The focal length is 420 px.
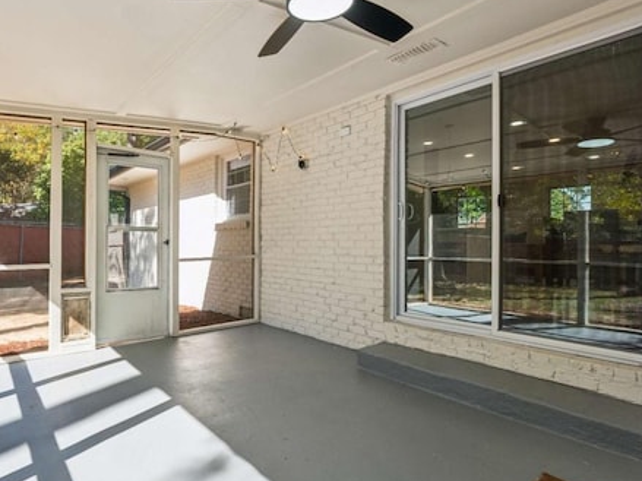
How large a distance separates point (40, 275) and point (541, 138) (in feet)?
16.0

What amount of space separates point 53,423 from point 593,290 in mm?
3873

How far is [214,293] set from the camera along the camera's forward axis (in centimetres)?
685

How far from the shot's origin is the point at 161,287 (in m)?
5.08

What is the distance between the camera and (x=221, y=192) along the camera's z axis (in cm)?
690

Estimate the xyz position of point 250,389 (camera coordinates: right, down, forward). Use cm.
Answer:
(-59, 123, 341)

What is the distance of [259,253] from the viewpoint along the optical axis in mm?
6047

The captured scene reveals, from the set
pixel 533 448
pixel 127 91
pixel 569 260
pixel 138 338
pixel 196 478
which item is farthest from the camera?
pixel 138 338

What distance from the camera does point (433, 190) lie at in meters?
4.32

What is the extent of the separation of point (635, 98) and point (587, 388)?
77.7 inches

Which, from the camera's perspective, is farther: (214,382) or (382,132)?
(382,132)

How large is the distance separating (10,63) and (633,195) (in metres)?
4.73

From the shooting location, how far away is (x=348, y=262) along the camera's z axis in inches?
188

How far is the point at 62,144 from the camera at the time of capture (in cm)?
438

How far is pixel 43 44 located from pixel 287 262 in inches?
140

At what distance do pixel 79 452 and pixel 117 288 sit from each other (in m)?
2.73

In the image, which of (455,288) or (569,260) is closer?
(569,260)

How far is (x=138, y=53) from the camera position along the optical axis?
321cm

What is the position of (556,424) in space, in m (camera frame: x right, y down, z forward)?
(1.48, 1.18, 2.88)

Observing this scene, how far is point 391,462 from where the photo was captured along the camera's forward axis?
2.40m

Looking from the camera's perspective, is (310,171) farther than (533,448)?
Yes

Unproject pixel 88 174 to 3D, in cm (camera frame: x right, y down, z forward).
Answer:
(-263, -74, 448)

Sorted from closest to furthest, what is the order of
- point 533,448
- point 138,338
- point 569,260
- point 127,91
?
point 533,448, point 569,260, point 127,91, point 138,338
